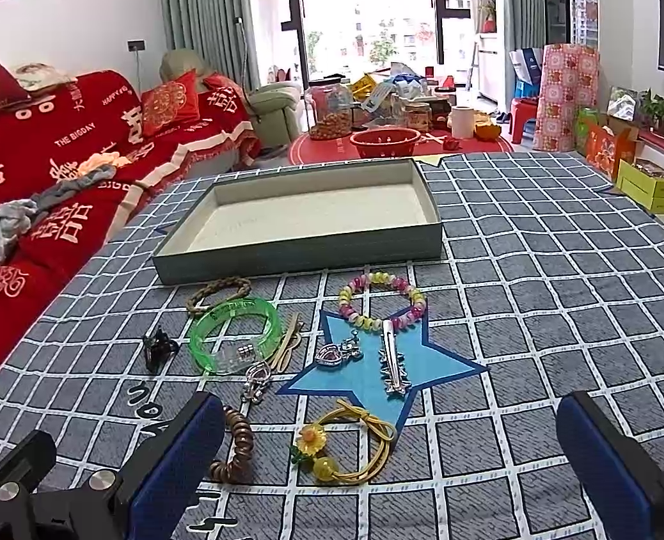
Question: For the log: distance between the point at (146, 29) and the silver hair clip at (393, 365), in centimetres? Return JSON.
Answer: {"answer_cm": 360.5}

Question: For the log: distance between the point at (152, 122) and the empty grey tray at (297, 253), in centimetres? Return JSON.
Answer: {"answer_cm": 223.0}

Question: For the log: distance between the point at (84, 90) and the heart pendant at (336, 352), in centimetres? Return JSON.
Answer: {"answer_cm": 227.7}

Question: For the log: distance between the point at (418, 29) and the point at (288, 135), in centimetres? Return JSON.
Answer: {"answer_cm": 273.0}

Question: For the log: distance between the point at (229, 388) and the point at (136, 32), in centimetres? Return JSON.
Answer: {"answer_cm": 341.5}

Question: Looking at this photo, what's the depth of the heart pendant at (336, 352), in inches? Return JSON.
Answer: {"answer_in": 10.7}

